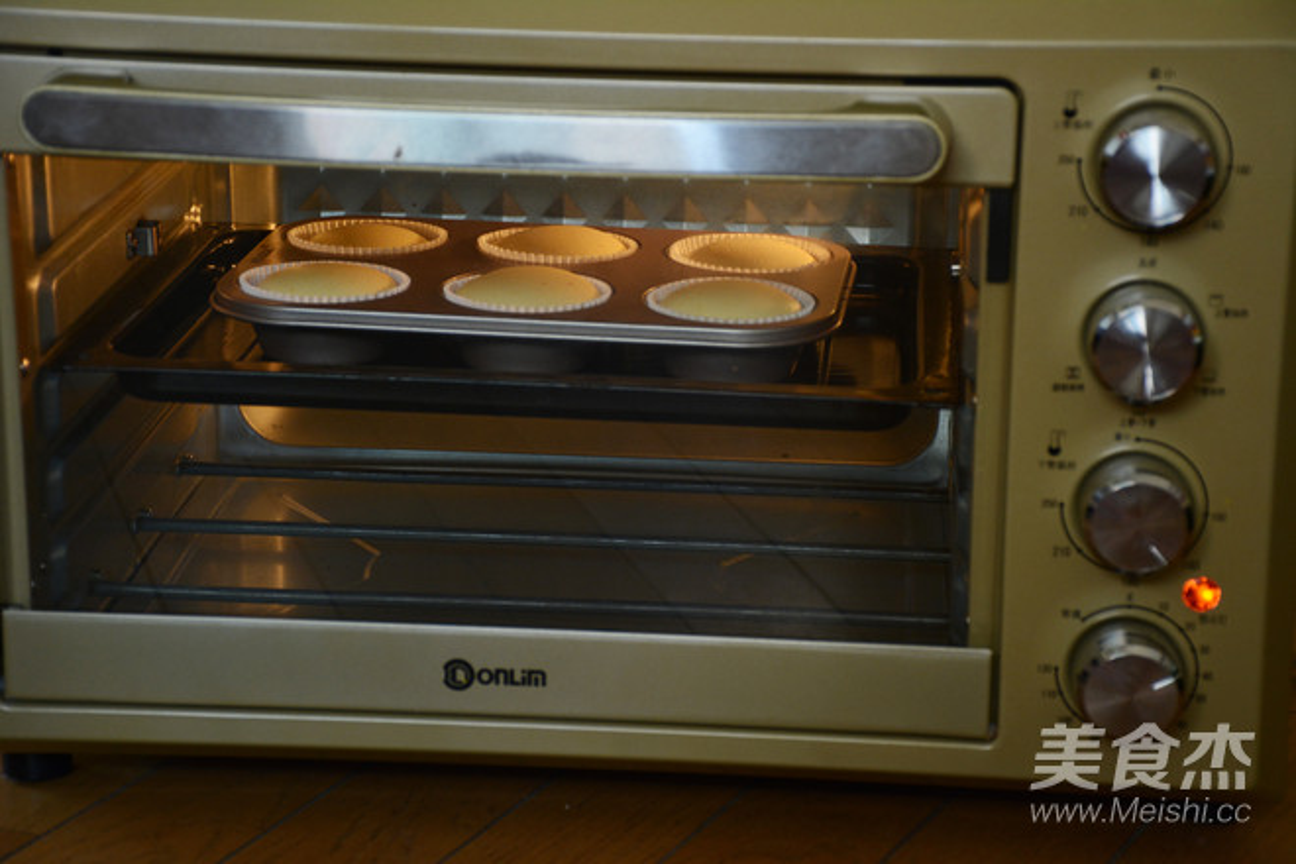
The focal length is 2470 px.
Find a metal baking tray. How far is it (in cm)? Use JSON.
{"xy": [548, 324], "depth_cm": 98.9}
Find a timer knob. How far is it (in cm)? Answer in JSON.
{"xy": [1137, 513], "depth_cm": 91.9}
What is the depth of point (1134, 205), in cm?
89.7
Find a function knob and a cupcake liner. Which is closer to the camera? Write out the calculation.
Function knob: pixel (1157, 165), depth ≈ 89.1 cm
Cupcake liner: pixel (684, 283), depth ≈ 102.2 cm
Compare the depths: 89.1 < 102.2
Closer: function knob
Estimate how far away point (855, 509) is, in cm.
100.8
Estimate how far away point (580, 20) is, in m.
0.917
